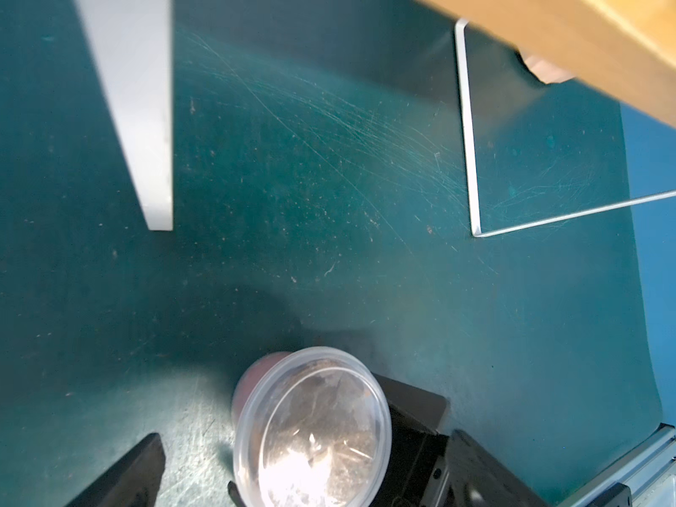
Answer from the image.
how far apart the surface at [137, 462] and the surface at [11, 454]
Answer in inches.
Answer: around 4.2 inches
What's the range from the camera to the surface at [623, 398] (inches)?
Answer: around 17.1 inches
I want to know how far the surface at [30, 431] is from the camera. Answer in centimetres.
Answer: around 11.0 centimetres
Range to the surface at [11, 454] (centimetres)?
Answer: around 10.6 centimetres
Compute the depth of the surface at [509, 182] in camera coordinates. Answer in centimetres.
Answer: around 33.7 centimetres
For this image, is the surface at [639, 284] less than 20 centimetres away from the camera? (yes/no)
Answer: no
